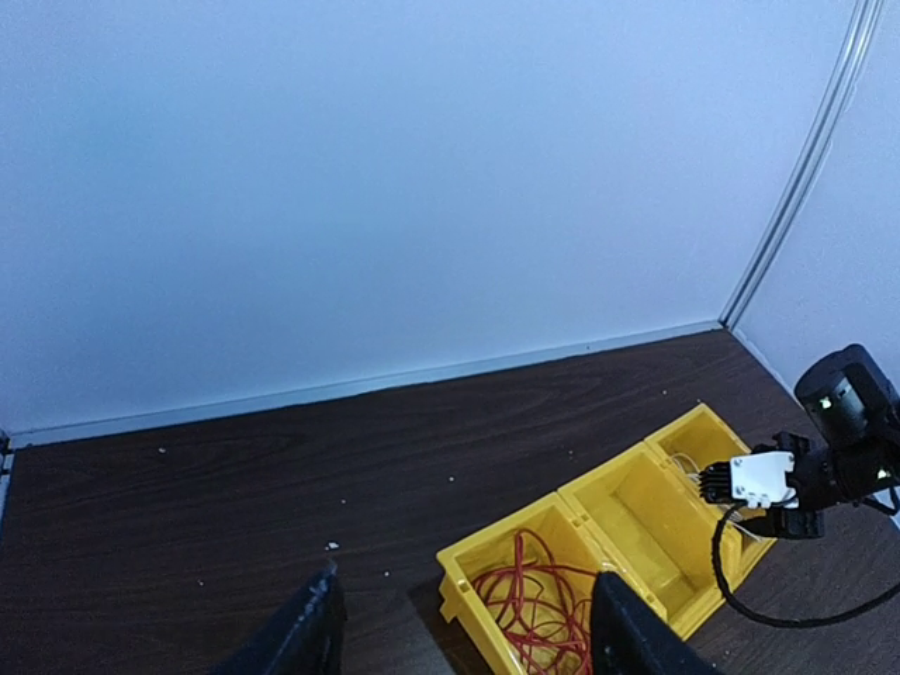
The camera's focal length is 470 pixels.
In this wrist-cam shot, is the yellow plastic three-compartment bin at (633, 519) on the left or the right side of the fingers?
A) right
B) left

A) right

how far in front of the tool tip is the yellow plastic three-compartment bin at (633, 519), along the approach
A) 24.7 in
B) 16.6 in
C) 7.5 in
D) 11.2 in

D) 11.2 in

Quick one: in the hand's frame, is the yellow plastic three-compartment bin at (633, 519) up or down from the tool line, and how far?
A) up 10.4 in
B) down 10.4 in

B) down 10.4 in

